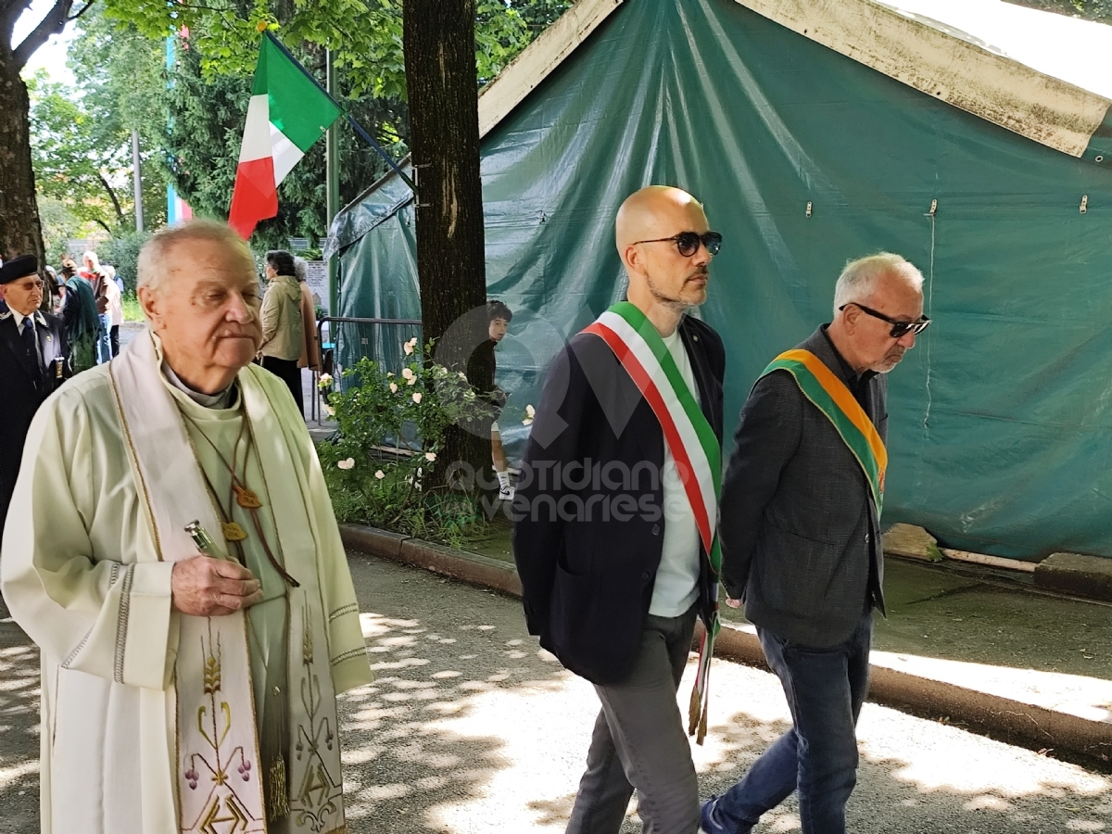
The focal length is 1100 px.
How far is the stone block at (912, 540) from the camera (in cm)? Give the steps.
Endpoints: (882, 541), (941, 551)
Actual size ≈ 40.7 cm
Size in pixels = √((941 − 882)² + (551 − 541)²) = 60 px
Depth = focal length × actual size / size in pixels = 1100 × 40.7 / 60 = 746.2 cm
